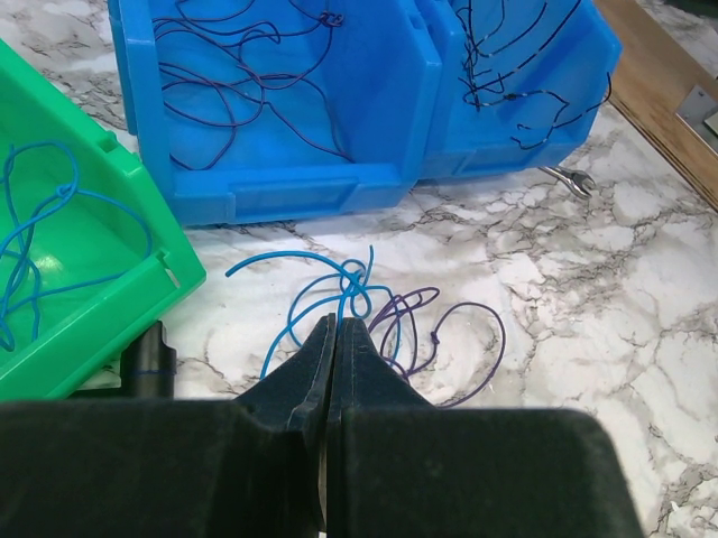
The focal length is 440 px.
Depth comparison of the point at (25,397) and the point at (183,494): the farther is the point at (25,397).
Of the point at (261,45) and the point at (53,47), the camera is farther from the point at (261,45).
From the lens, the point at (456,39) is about 24.0 centimetres away.
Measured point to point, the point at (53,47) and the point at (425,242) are 27.8 centimetres apart.
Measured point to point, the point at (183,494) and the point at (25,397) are 19.1 centimetres apart.
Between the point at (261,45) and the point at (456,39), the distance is 16.5 centimetres.
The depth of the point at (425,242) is 32.5 centimetres.
